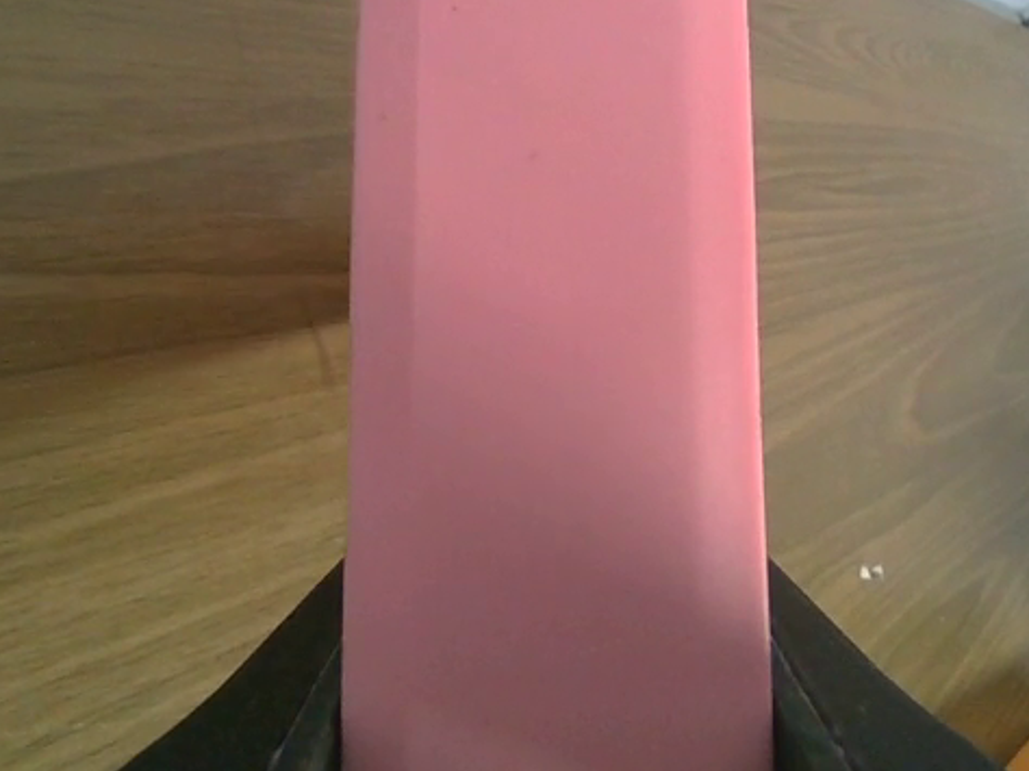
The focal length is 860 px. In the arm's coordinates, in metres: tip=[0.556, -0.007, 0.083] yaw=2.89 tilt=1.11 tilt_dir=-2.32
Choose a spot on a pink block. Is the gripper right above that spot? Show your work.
Pink block: pixel (559, 585)
Going straight down, the gripper lands at: (282, 624)
Offset right in the image: about -0.029 m, after correcting for the viewing angle (in raw pixels, the point is right of the landing spot)
Offset up in the image: about -0.005 m, after correcting for the viewing angle (in raw pixels, the point is above the landing spot)
Image right, in the arm's axes = (cos(yaw), sin(yaw)) = (cos(2.89), sin(2.89)) = (-0.969, 0.249)
Image up, in the arm's axes = (-sin(yaw), cos(yaw)) = (-0.249, -0.969)
Move = offset right * image right + offset up * image up = -0.029 * (-0.969, 0.249) + (-0.005) * (-0.249, -0.969) = (0.029, -0.002) m
New position = tip + move = (0.556, -0.007) + (0.029, -0.002) = (0.585, -0.009) m
Distance to move = sqrt(0.029^2 + (-0.002)^2) = 0.029 m
Lined up (within 0.02 m)? 0.029 >= 0.02, so no
